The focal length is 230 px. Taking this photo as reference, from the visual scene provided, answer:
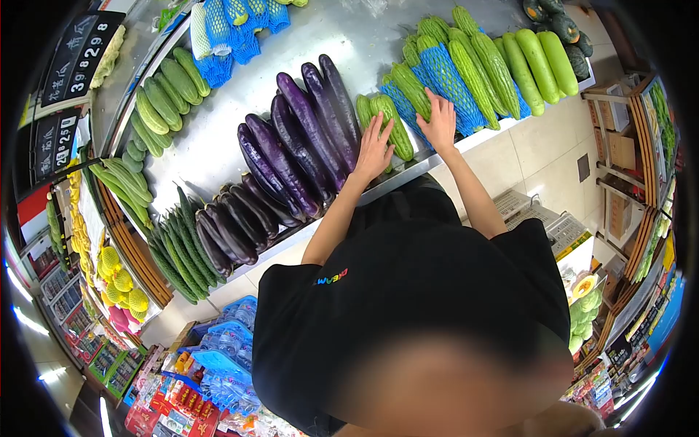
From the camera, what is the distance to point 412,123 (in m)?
0.533

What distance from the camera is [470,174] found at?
0.418 metres

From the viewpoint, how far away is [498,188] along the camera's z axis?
129.6 cm

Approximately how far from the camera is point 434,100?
409 mm

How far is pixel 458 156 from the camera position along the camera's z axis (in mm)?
441

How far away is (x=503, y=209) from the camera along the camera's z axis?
3.825 ft

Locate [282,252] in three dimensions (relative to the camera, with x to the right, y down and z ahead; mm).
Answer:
(-222, 96, 739)

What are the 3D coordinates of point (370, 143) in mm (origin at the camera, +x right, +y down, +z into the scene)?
(53, -192, 504)

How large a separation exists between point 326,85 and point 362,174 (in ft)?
0.826

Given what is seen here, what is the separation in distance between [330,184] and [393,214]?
19.7 centimetres

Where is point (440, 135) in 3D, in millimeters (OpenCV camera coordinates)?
(202, -195, 432)

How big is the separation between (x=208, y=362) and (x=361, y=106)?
94.81 inches

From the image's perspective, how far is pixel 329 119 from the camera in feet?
1.703

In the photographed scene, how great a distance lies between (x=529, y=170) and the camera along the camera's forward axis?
4.047 ft

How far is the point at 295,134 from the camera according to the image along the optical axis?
0.519 metres
